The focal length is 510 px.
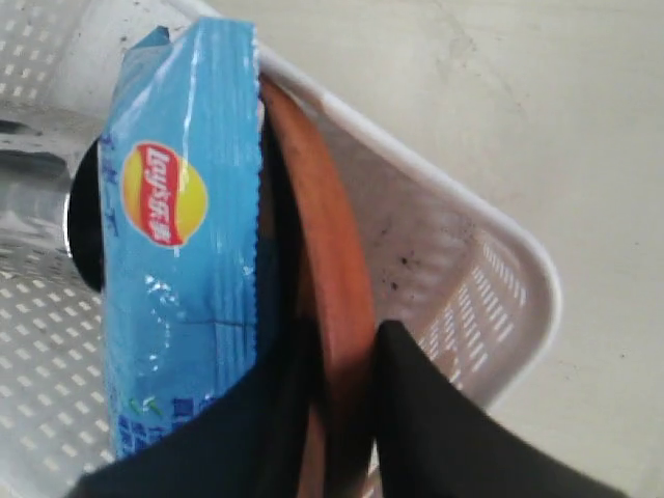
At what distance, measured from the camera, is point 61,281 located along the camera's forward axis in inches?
7.16

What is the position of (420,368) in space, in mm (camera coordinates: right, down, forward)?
(16, 25, 92)

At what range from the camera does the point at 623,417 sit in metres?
0.187

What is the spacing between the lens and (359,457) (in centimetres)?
10.3

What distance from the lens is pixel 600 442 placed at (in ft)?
0.623

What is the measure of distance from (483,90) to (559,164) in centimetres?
3.7

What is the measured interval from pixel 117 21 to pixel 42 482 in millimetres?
174

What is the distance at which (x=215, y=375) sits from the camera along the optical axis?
0.113 meters

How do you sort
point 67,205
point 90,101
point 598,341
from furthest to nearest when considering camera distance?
point 90,101, point 598,341, point 67,205

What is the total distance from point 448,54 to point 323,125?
0.053 m

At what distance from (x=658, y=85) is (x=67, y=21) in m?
0.226

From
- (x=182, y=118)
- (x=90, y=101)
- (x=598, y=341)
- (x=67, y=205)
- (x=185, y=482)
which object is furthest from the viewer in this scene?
(x=90, y=101)

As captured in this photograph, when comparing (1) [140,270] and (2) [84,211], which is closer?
(1) [140,270]

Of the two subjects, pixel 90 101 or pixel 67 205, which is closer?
pixel 67 205

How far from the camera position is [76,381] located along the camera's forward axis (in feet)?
0.622

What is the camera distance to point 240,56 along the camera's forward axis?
0.102 meters

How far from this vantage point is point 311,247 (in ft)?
0.317

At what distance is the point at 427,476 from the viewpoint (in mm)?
62

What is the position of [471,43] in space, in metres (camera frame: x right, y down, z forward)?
(0.050, -0.066, 0.184)

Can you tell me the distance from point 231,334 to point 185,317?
11 millimetres

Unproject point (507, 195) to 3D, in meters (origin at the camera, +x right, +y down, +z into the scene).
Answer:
(0.065, -0.012, 0.188)

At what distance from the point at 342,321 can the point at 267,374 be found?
0.017m

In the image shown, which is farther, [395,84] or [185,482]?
[395,84]
